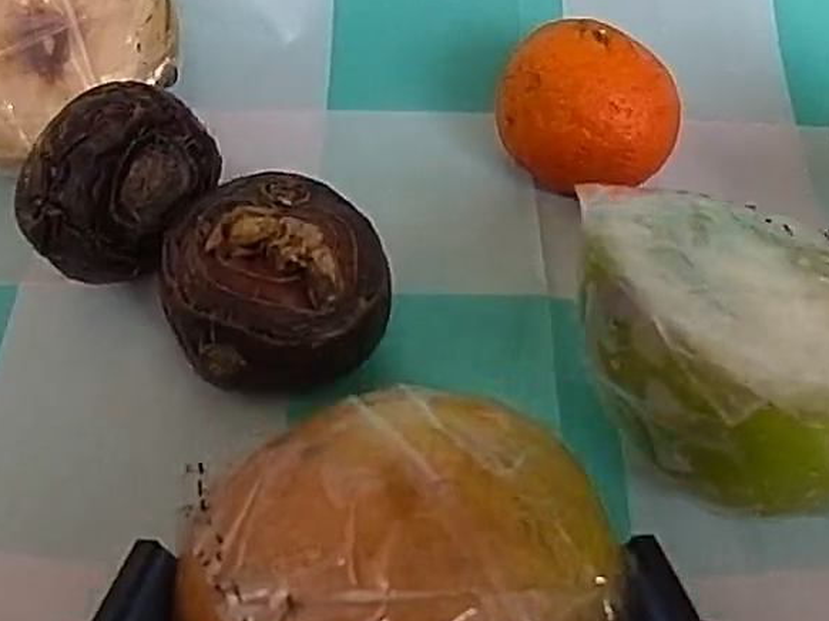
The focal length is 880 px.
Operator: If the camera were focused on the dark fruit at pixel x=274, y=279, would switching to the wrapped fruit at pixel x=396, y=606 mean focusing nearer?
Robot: Yes.
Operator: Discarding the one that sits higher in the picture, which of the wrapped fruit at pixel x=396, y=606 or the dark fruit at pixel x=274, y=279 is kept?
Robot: The wrapped fruit.
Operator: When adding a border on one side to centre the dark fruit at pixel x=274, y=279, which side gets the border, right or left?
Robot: Left.
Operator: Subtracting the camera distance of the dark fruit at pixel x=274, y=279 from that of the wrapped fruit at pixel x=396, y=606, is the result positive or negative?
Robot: Negative.
